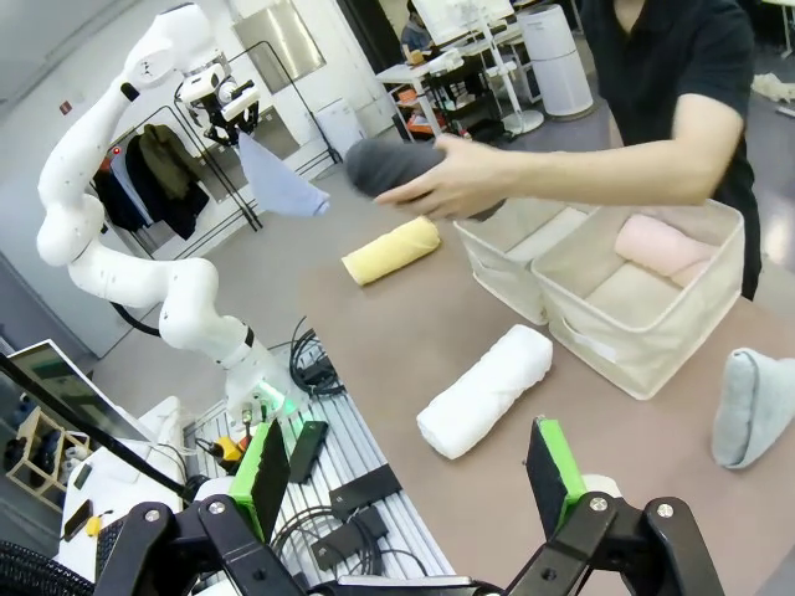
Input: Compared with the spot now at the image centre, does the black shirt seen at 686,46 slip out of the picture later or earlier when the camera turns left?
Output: earlier
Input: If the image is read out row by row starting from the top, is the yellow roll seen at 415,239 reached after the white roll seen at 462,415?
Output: no
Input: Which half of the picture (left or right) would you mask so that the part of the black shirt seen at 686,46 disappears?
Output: right
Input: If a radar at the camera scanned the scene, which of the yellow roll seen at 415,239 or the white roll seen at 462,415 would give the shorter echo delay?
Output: the white roll
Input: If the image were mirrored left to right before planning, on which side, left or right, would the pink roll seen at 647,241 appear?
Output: left
